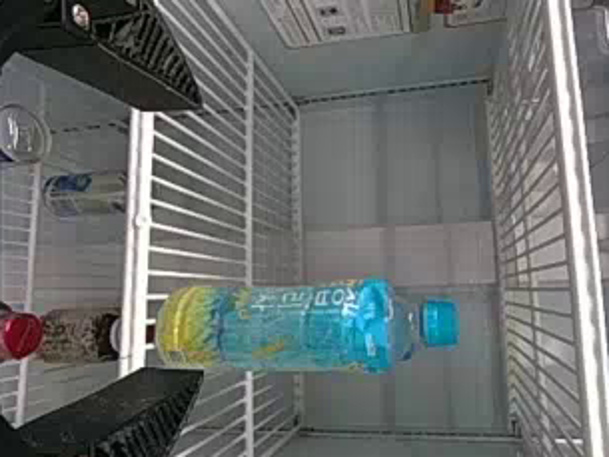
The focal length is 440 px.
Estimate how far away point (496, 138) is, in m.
0.578
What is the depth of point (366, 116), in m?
0.642
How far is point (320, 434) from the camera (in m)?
0.583
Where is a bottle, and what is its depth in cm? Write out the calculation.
Location: (338, 326)
Opposite edges: (156, 326), (456, 326)
Span in pixels = 456 - 156 = 300 px
Actual span: about 20.3 cm
Depth = focal length * actual span / span in pixels = 440 * 20.3 / 300 = 29.8 cm
